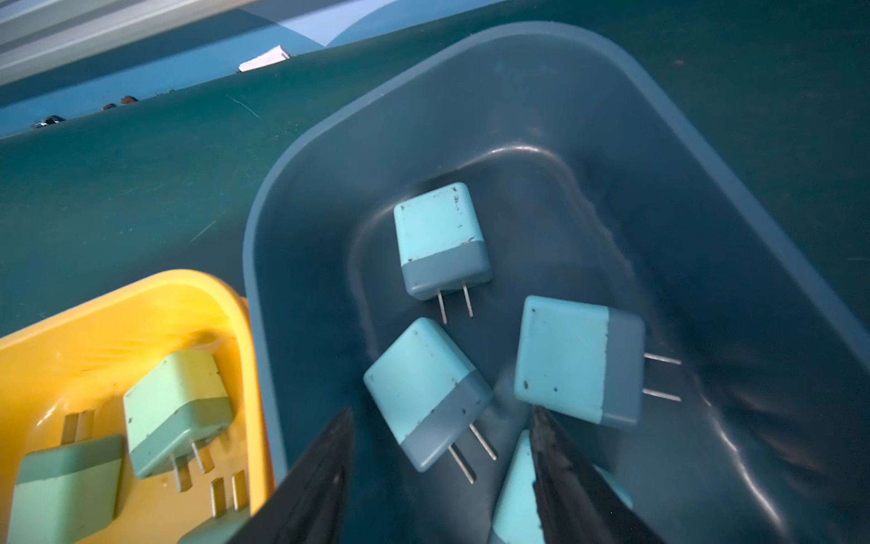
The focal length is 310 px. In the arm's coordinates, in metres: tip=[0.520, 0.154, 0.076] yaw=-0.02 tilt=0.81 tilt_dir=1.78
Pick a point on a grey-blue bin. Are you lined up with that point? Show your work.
Grey-blue bin: pixel (635, 141)
Spot straight below the gripper: (465, 418)
Error right in the picture ≈ 0.070 m
Error up in the picture ≈ 0.095 m
Picture right, in the arm's axes = (cos(yaw), sin(yaw)) = (cos(-0.02), sin(-0.02)) = (1.000, -0.020)
Picture up, in the arm's axes = (-sin(yaw), cos(yaw)) = (0.020, 1.000)
Move = error right × picture right + error up × picture up = 0.070 × (1.000, -0.020) + 0.095 × (0.020, 1.000) = (0.072, 0.094) m
New position = tip + move = (0.520, 0.154) + (0.072, 0.094) = (0.592, 0.248) m
Length of the move = √(0.072² + 0.094²) = 0.118 m
Lined up (within 0.02 m)? 0.118 ≥ 0.02, so no
